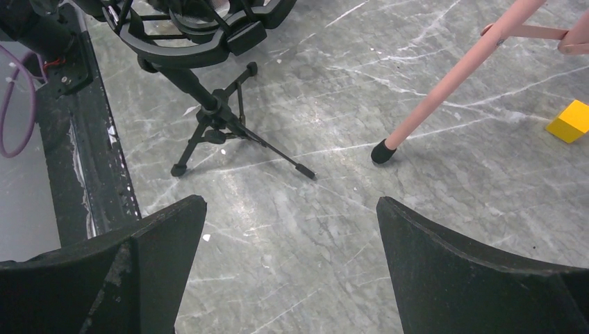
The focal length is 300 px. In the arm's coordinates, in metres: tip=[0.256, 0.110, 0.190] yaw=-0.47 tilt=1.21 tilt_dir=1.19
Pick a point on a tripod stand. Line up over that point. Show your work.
Tripod stand: at (215, 116)
Where the gripper would land: (336, 237)
Offset right in the image ≈ -0.107 m
Offset up in the image ≈ 0.114 m
Image right, in the arm's axes = (cos(yaw), sin(yaw)) = (cos(-0.47), sin(-0.47)) = (0.892, -0.453)
Image up, in the arm's axes = (-sin(yaw), cos(yaw)) = (0.453, 0.892)
Move = offset right × image right + offset up × image up = -0.107 × (0.892, -0.453) + 0.114 × (0.453, 0.892) = (-0.044, 0.150) m
Target = tip + move = (0.256, 0.110) + (-0.044, 0.150) = (0.212, 0.260) m
Distance to move = √((-0.044)² + 0.150²) = 0.156 m
Lined up already (within 0.02 m)? 0.156 ≥ 0.02, so no
